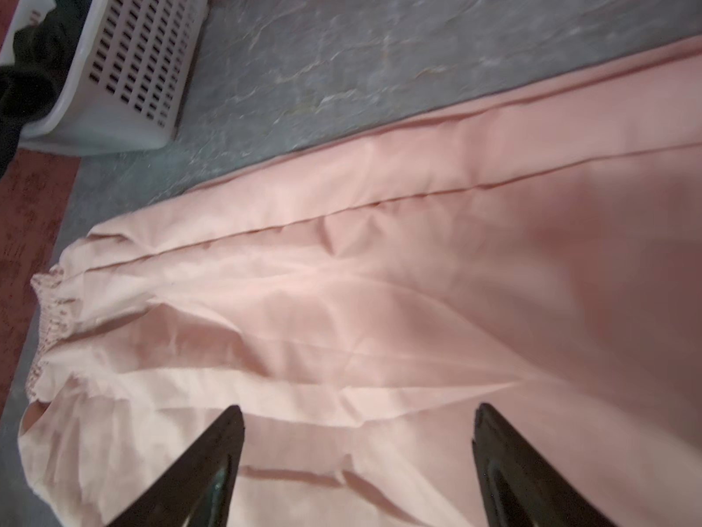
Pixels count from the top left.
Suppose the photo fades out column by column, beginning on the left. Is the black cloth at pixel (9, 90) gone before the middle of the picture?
yes
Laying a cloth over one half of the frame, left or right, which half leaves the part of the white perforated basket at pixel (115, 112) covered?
left
